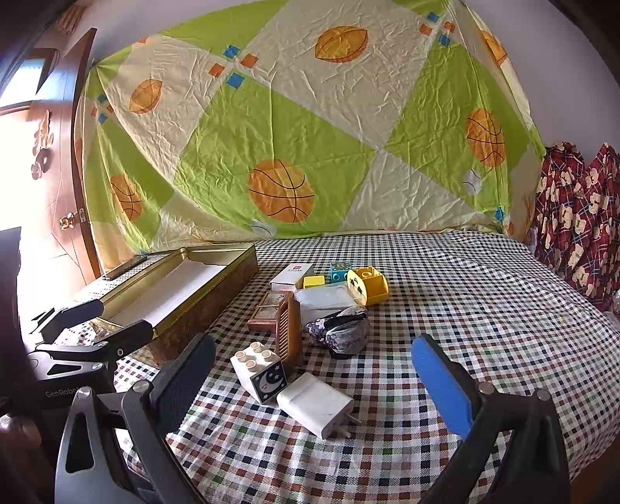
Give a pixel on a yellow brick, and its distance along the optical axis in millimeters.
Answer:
[370,285], 286 millimeters

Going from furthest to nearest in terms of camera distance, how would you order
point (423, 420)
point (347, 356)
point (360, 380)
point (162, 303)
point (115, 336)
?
point (162, 303)
point (347, 356)
point (360, 380)
point (423, 420)
point (115, 336)

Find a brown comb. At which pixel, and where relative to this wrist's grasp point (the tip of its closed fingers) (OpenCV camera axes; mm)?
(290, 333), offset (-23, 27, 93)

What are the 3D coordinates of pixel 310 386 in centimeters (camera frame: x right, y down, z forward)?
(-0.2, 9.3, 16.9)

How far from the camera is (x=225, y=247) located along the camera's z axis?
46.4cm

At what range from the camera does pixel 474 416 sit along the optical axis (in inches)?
2.02

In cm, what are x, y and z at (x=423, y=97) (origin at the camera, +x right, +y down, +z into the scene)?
(26.5, -40.4, 41.8)

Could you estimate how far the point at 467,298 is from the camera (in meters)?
0.281

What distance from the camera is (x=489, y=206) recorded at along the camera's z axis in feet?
1.600

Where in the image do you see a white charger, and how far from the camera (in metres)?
(316, 403), 0.153 metres

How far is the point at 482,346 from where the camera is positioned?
0.197 m

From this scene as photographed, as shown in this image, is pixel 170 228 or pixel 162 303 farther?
pixel 170 228

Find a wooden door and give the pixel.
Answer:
[50,174]

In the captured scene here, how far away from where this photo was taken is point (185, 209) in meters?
0.595

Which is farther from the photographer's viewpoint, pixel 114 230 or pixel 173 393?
pixel 114 230

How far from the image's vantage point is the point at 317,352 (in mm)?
234

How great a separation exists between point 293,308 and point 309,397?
0.113 m

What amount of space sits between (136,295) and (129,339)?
307mm

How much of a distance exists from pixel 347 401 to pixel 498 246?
50.3cm

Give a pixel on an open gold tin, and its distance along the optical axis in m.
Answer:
(202, 306), 0.277 m

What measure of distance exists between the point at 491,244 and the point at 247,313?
1.714 ft

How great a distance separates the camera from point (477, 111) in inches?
15.90

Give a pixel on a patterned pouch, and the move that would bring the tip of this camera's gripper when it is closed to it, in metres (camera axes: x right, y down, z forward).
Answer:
(343, 331), offset (0.028, 0.024, 0.087)
